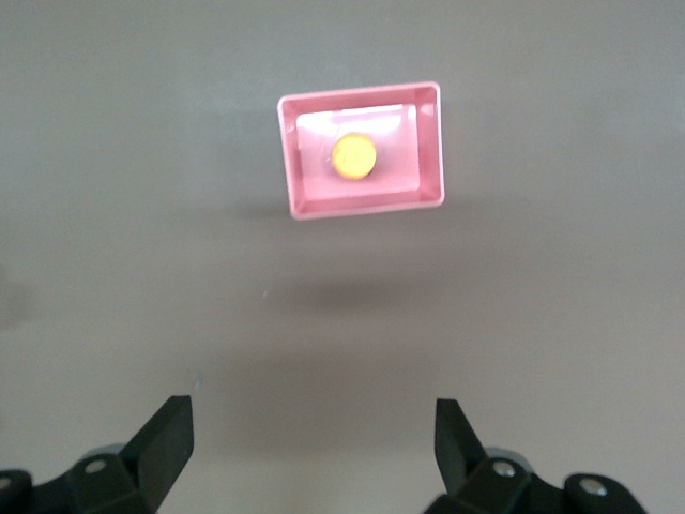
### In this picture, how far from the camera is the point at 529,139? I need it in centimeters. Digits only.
44.5

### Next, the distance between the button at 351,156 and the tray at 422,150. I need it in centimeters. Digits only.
10.3

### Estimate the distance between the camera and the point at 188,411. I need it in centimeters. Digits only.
14.7

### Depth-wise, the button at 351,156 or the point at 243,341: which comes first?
button at 351,156

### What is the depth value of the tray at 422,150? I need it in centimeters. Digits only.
43.3

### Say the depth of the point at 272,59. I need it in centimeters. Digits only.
41.9

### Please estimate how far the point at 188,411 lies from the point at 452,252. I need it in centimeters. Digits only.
37.6

